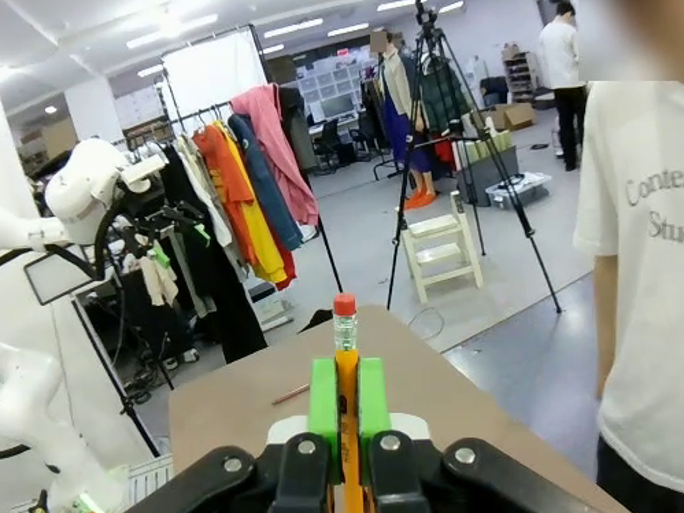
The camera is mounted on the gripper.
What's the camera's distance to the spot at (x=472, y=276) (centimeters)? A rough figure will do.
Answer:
331 cm
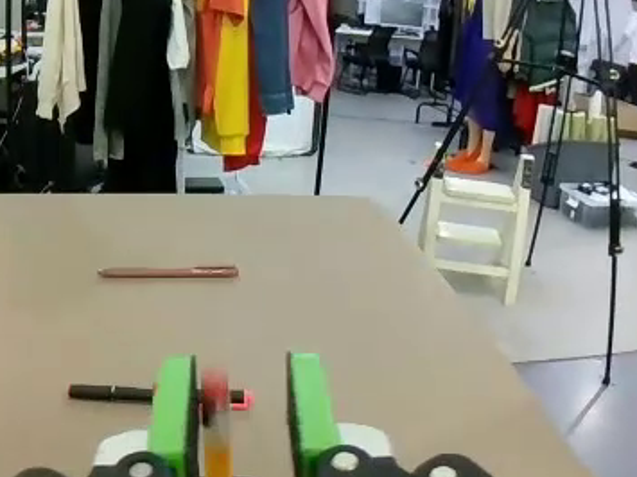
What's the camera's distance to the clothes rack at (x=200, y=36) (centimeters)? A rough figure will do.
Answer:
175 cm
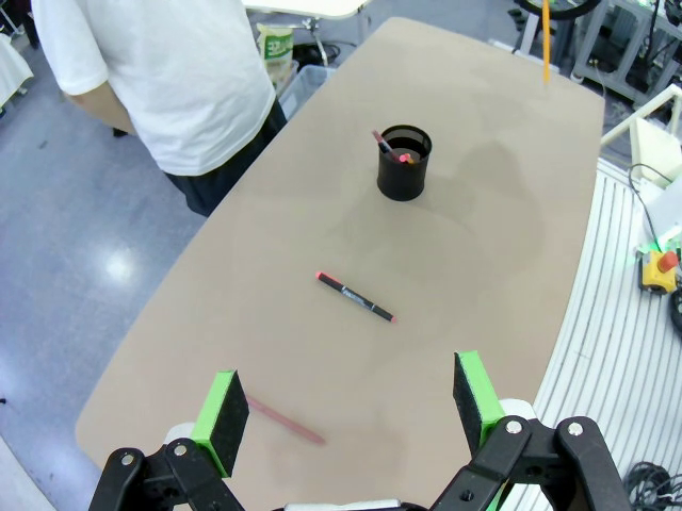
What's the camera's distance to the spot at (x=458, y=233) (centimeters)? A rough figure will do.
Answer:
61 cm
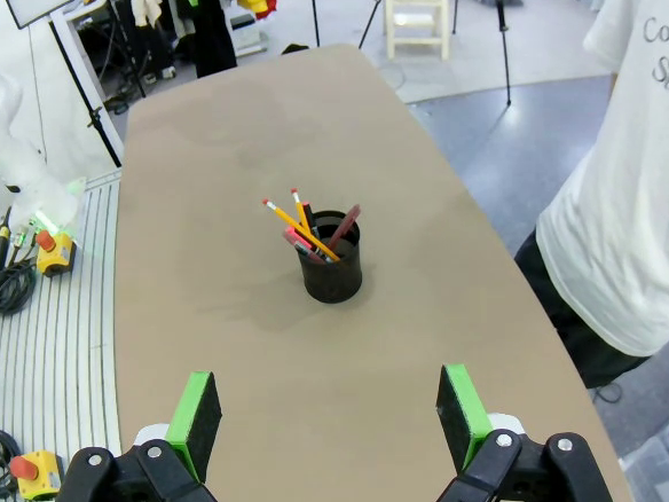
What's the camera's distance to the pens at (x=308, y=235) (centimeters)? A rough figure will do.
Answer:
50 cm
